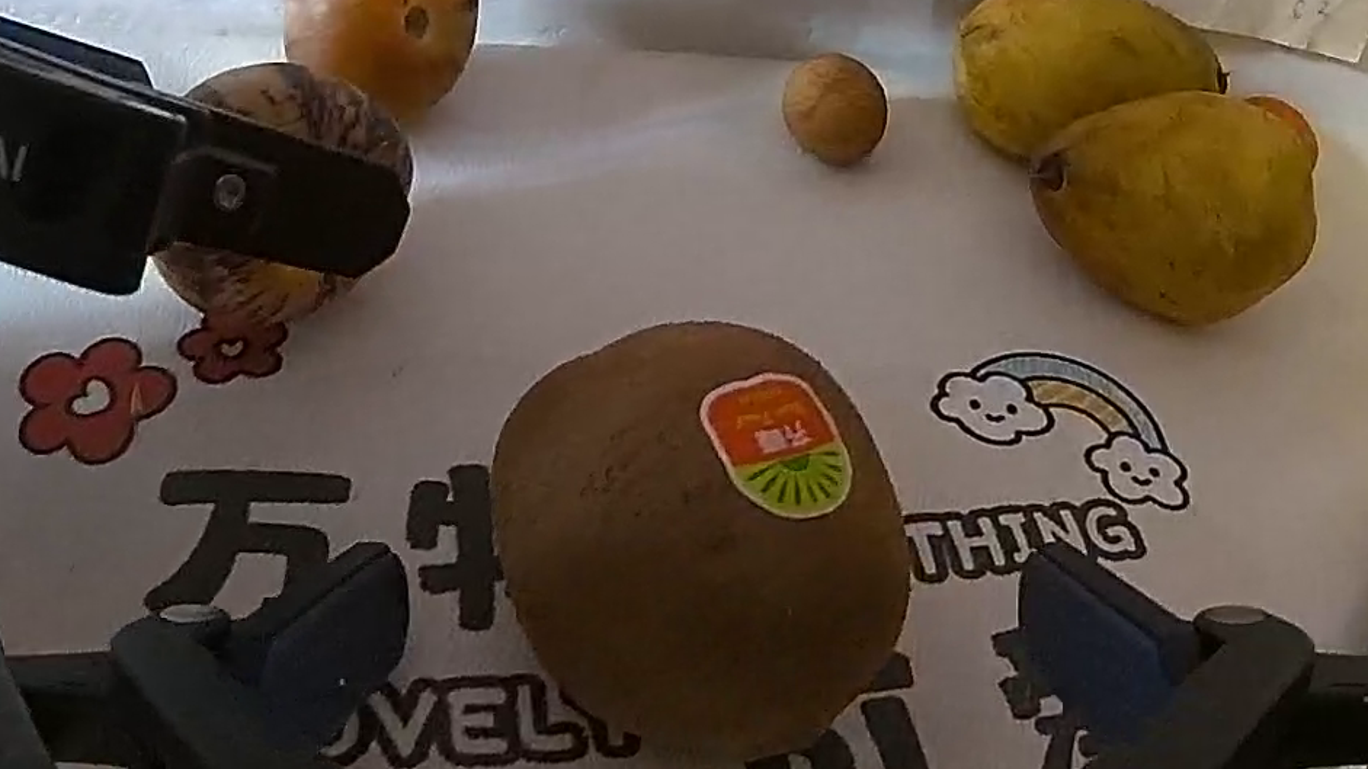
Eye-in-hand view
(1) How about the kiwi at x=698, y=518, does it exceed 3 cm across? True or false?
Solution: True
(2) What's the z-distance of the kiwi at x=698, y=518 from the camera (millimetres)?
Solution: 133 mm
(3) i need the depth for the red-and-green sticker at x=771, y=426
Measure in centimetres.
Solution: 14.0 cm
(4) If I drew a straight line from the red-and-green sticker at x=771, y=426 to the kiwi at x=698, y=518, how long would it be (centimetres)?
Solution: 1.5 cm
